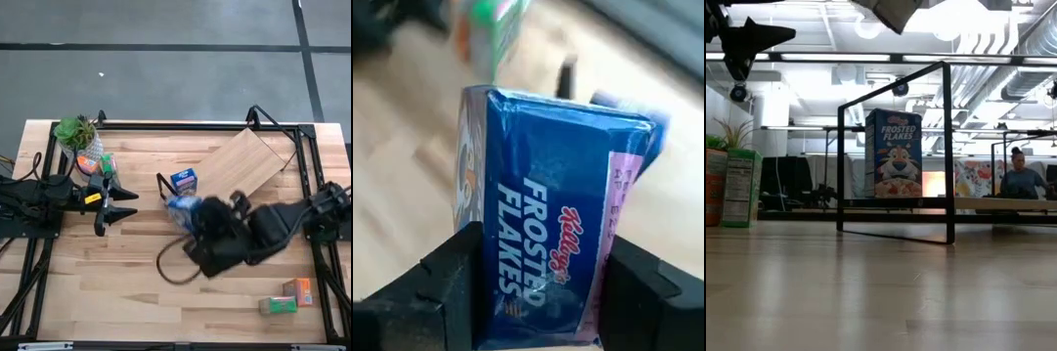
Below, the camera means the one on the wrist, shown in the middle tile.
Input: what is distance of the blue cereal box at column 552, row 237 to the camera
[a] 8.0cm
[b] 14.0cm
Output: a
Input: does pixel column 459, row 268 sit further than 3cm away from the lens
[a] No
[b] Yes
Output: b
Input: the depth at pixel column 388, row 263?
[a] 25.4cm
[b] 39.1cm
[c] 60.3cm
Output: b
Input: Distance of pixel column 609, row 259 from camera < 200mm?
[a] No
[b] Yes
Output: b
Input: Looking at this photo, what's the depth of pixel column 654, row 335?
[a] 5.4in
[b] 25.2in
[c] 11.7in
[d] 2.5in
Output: d
